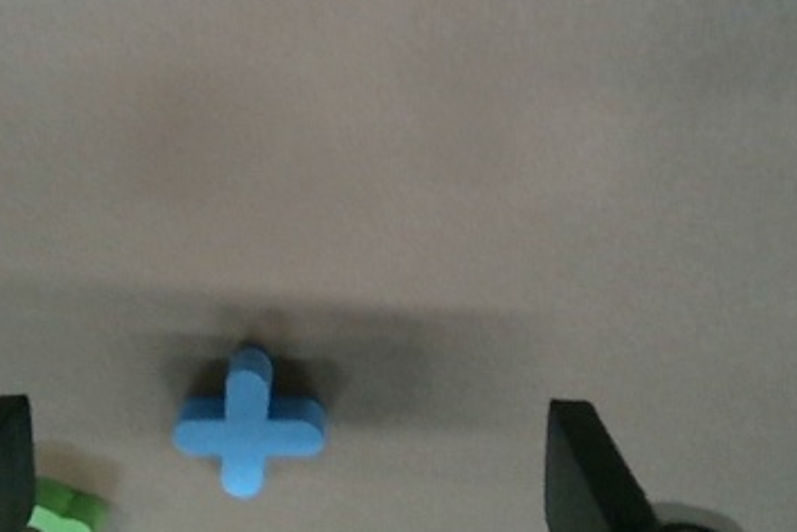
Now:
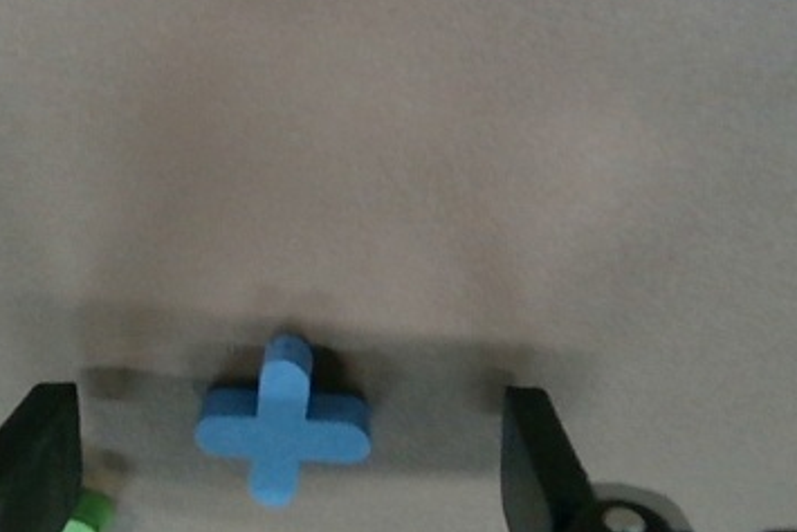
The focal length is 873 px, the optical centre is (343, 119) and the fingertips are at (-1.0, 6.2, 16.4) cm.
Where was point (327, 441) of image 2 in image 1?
[288, 437]
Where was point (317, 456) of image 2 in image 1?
[280, 452]
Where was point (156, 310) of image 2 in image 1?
[135, 309]
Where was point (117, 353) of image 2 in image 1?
[97, 351]
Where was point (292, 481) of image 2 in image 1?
[260, 474]
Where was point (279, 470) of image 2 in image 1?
[247, 465]
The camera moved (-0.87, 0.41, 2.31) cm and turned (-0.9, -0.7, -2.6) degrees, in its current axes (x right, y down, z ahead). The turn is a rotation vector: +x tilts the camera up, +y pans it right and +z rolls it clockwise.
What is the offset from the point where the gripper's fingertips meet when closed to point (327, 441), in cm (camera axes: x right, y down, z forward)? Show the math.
Match in image 1: (288, 437)
Lens distortion: small
With the camera's turn undone = (288, 437) rotated by (0.9, 0.7, 2.6) degrees = (285, 419)
Shift in x = 285 − 327 = -42 px
Pixels from centre = 285 − 343 = -58 px
Depth = (focal length × move right − pixels from centre × move ahead) / shift = (873 × (-0.87) − (-58) × 2.31) / (-42) = (-759.51 − (-133.98)) / (-42) = -625.53 / (-42) = 14.9 cm
Right of the camera = (x − centre x) × depth / focal length = (327 − 343) × 14.9 / 873 = -0.3 cm
Down from the camera = (y − centre y) × depth / focal length = (441 − 119) × 14.9 / 873 = 5.5 cm
From the fingertips = (right, down, depth) − fingertips = (-0.3, 5.5, 14.9) − (-1.0, 6.2, 16.4) = (0.7, -0.7, -1.5) cm
Would closing now pinch that exact spot? yes
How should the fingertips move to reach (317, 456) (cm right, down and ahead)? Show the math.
Match in image 1: (280, 452)
Lens distortion: small
With the camera's turn undone = (280, 452) rotated by (0.9, 0.7, 2.6) degrees = (276, 433)
Shift in x = 276 − 317 = -41 px
Pixels from centre = 276 − 343 = -67 px
Depth = (focal length × move right − pixels from centre × move ahead) / shift = (873 × (-0.87) − (-67) × 2.31) / (-41) = (-759.51 − (-154.77)) / (-41) = -604.74 / (-41) = 14.7 cm
Right of the camera = (x − centre x) × depth / focal length = (317 − 343) × 14.7 / 873 = -0.4 cm
Down from the camera = (y − centre y) × depth / focal length = (456 − 119) × 14.7 / 873 = 5.7 cm
From the fingertips = (right, down, depth) − fingertips = (-0.4, 5.7, 14.7) − (-1.0, 6.2, 16.4) = (0.6, -0.5, -1.7) cm
Would closing now pinch that exact spot? yes
